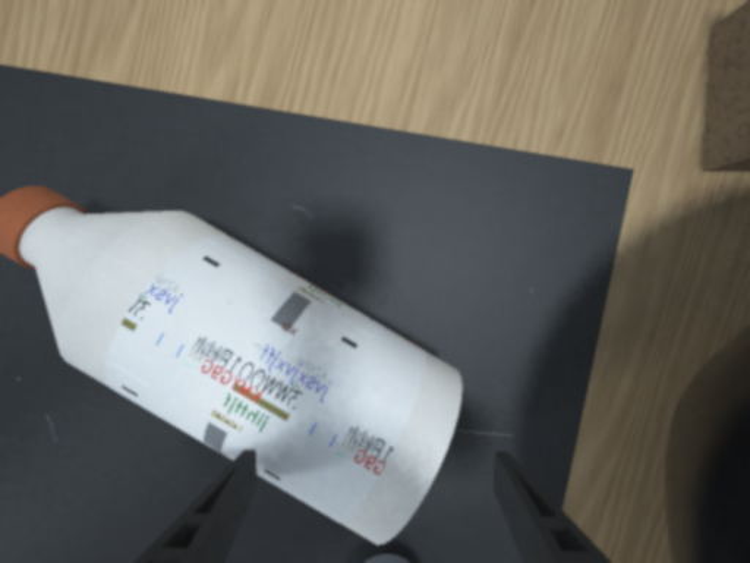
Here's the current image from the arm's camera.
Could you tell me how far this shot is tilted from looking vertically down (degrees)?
approx. 4 degrees

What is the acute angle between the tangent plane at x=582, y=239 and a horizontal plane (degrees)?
approx. 0 degrees

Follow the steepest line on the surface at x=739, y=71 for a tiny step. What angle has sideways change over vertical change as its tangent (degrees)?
approx. 0 degrees

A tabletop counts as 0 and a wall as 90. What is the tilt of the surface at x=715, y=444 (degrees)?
approx. 66 degrees

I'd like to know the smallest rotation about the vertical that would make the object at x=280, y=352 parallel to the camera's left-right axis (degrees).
approx. 30 degrees

